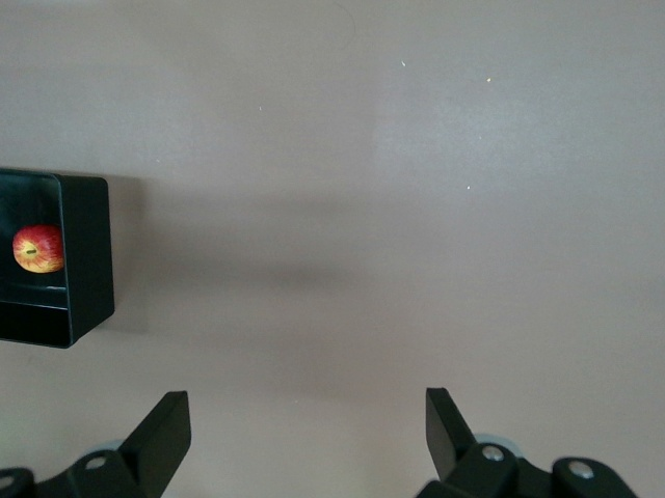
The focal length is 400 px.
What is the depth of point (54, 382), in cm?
69.8
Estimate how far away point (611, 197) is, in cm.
50.7
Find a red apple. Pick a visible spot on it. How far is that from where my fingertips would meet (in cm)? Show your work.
Where the fingertips would meet: at (308, 396), depth ≈ 16.4 cm
Red apple: at (37, 243), depth ≈ 56.7 cm
Forward = object depth − fingertip depth = 56.7 − 16.4 = 40.3 cm
Right of the fingertips ≈ -41.2 cm
Down from the fingertips ≈ -7.0 cm
Distance = √(forward² + right² + down²) = √(40.3² + (-41.2)² + (-7.0)²) = 58.1 cm
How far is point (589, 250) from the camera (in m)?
0.524
